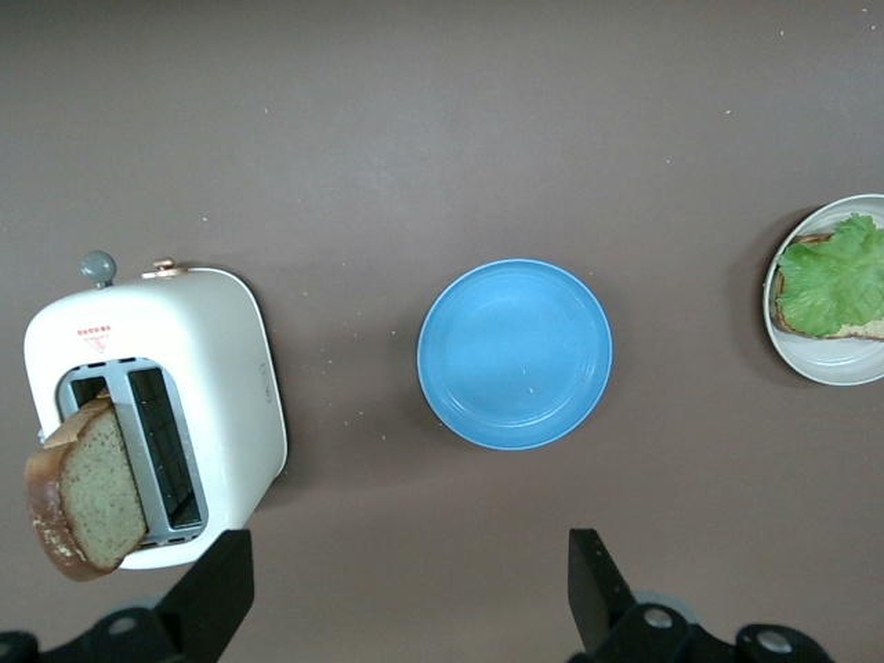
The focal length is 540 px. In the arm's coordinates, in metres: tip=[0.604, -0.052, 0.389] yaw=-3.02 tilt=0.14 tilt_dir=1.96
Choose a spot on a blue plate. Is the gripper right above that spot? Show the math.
Blue plate: at (514, 346)
Spot straight below the gripper: (421, 313)
Offset right in the picture ≈ 0.094 m
Offset up in the picture ≈ -0.036 m
Picture right, in the arm's axes = (cos(yaw), sin(yaw)) = (cos(-3.02), sin(-3.02)) = (-0.993, -0.121)
Picture up, in the arm's axes = (-sin(yaw), cos(yaw)) = (0.121, -0.993)
Move = offset right * picture right + offset up * picture up = 0.094 * (-0.993, -0.121) + (-0.036) * (0.121, -0.993) = (-0.098, 0.024) m
New position = tip + move = (0.604, -0.052) + (-0.098, 0.024) = (0.506, -0.028) m
Length of the move = sqrt((-0.098)^2 + 0.024^2) = 0.101 m
Lined up (within 0.02 m)? 0.101 >= 0.02, so no
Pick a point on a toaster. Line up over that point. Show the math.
Toaster: at (173, 339)
Spot straight below the gripper: (421, 313)
Offset right in the picture ≈ -0.178 m
Offset up in the picture ≈ 0.015 m, ignoring height (the point only appears below the landing spot because of the viewpoint)
Picture right, in the arm's axes = (cos(yaw), sin(yaw)) = (cos(-3.02), sin(-3.02)) = (-0.993, -0.121)
Picture up, in the arm's axes = (-sin(yaw), cos(yaw)) = (0.121, -0.993)
Move = offset right * picture right + offset up * picture up = -0.178 * (-0.993, -0.121) + 0.015 * (0.121, -0.993) = (0.179, 0.007) m
New position = tip + move = (0.604, -0.052) + (0.179, 0.007) = (0.783, -0.045) m
Length of the move = sqrt(0.179^2 + 0.007^2) = 0.179 m
Lined up to begin with (within 0.02 m)? 0.179 >= 0.02, so no
